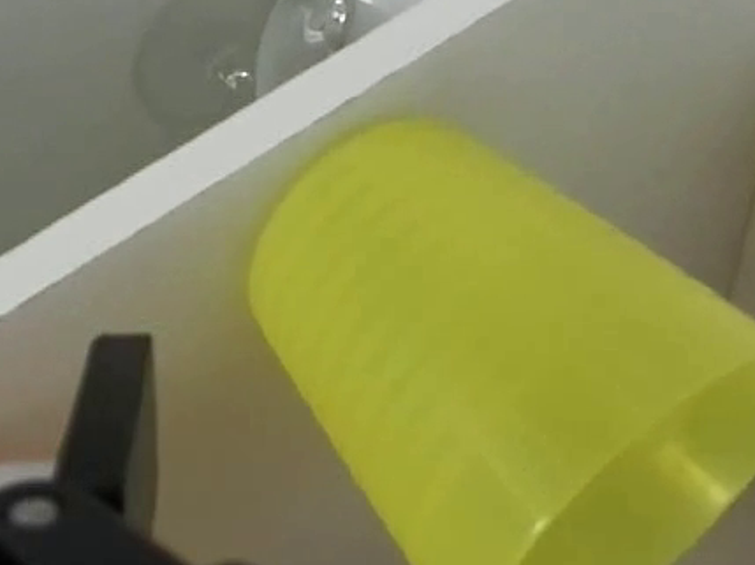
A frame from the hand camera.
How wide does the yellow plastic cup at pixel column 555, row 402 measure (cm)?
6.8 cm

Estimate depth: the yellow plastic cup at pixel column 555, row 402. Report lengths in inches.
8.1 in

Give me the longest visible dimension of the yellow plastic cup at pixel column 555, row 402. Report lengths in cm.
10.0 cm

